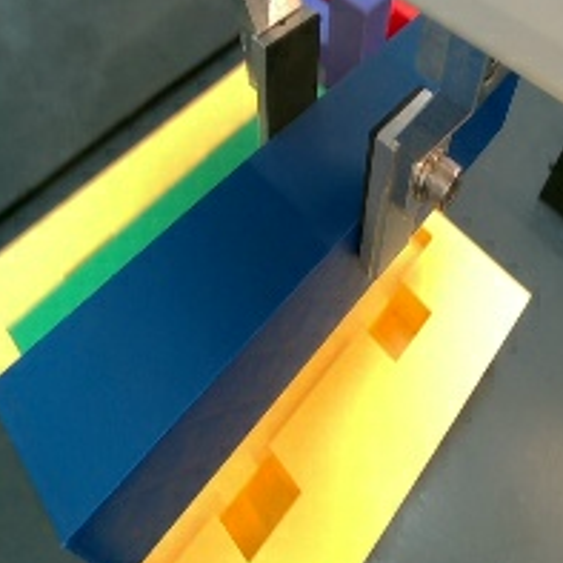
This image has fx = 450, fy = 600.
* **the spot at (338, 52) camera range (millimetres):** 318
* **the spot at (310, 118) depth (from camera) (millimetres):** 146
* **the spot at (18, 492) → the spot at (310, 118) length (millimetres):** 234
